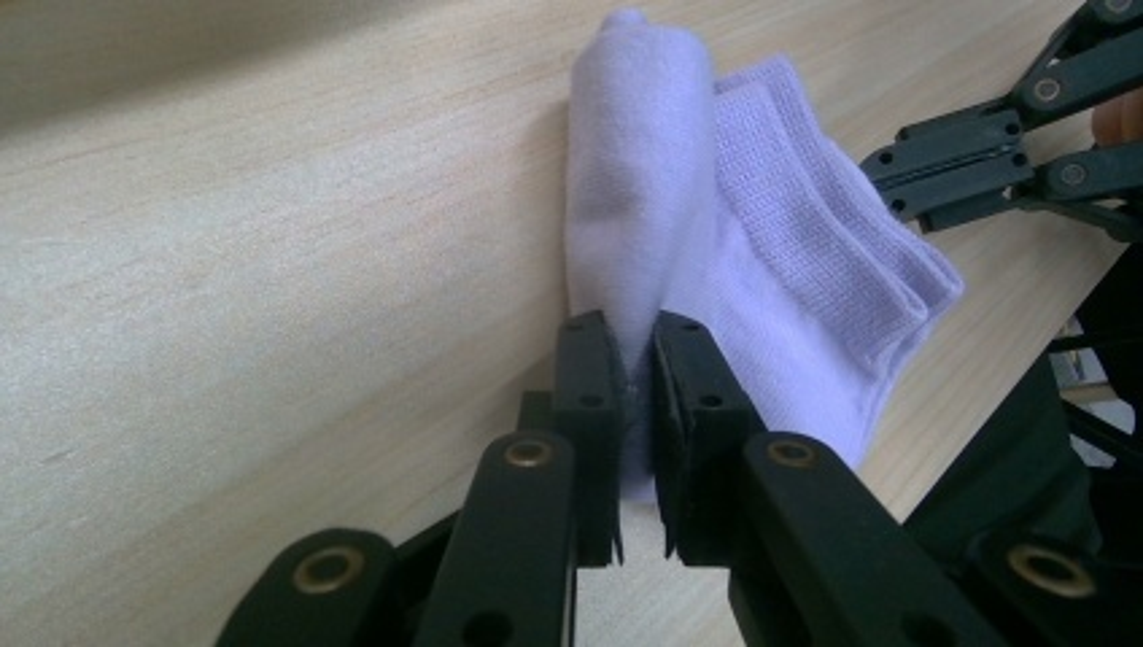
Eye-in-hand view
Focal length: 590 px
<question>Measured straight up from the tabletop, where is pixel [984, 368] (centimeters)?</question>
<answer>It's 0.0 cm up.</answer>
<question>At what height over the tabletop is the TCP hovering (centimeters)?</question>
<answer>I'd estimate 1.6 cm.</answer>
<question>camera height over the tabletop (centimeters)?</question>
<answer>The camera is at 11.5 cm.</answer>
